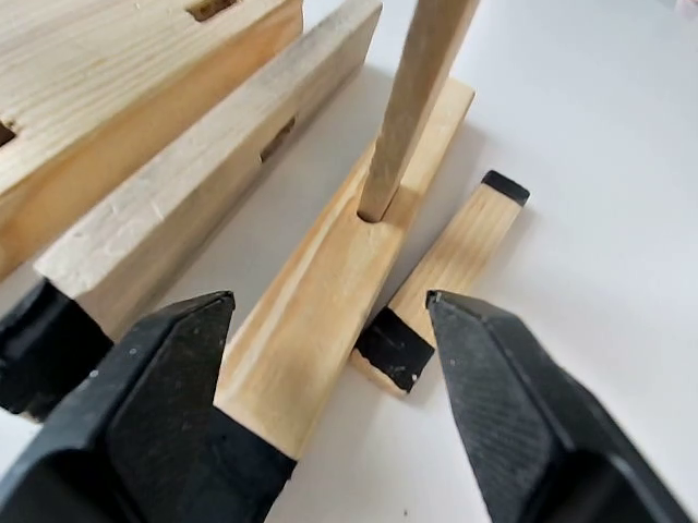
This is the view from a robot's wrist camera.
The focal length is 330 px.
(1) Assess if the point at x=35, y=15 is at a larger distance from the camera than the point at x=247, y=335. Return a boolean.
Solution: true
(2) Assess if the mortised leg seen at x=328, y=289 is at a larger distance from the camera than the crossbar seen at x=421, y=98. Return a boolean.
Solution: true
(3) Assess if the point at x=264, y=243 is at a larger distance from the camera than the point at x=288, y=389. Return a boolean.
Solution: true
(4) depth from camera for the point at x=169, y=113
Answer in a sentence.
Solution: I'd estimate 0.139 meters.
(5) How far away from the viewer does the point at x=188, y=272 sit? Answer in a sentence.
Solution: The point at x=188, y=272 sits about 0.132 meters away.
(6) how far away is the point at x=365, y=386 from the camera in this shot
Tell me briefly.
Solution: Looks like 0.125 meters.
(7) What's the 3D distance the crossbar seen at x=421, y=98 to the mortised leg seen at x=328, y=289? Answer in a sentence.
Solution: It's about 0.066 meters.
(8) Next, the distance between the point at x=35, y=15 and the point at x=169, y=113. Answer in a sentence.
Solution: I'd say 0.067 meters.
